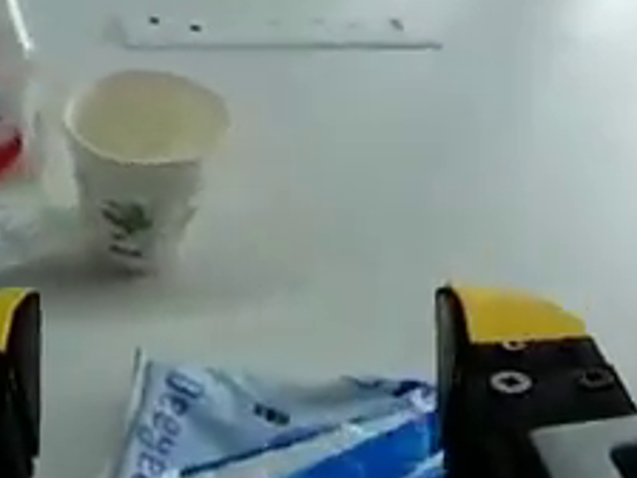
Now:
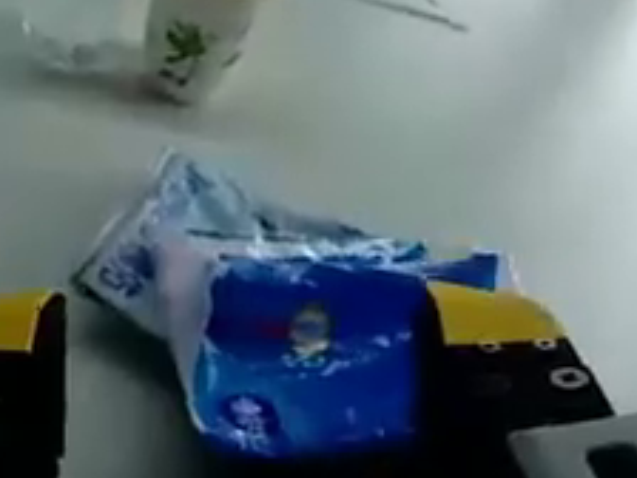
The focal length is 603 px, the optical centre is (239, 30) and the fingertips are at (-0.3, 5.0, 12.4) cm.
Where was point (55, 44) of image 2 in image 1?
out of view
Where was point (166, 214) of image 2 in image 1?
[157, 456]
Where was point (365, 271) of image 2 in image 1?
out of view
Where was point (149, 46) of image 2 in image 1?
[89, 221]
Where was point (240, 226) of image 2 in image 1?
[244, 435]
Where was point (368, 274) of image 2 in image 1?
out of view
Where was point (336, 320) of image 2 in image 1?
out of view
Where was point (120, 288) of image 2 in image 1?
out of view
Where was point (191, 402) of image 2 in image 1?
out of view
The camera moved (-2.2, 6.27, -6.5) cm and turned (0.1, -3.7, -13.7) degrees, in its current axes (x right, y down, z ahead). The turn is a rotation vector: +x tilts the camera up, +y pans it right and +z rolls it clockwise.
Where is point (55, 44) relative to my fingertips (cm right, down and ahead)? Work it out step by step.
Match in image 1: out of view, so can't triangulate
Depth by eye: about 31.9 cm
Right of the camera: about -10.1 cm
Down from the camera: about 0.8 cm
Offset = (right, down, depth) - fingertips = (-10.1, 0.8, 31.9) - (-0.3, 5.0, 12.4) = (-9.8, -4.2, 19.5) cm
Would closing now pinch that exact spot? no
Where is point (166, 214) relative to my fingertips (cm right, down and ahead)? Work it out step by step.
Match in image 1: (157, 456)
Lens distortion: too large to triangulate
Depth by eye: about 23.8 cm
Right of the camera: about -3.0 cm
Down from the camera: about 7.6 cm
Offset = (right, down, depth) - fingertips = (-3.0, 7.6, 23.8) - (-0.3, 5.0, 12.4) = (-2.7, 2.6, 11.4) cm
Would closing now pinch that exact spot? no
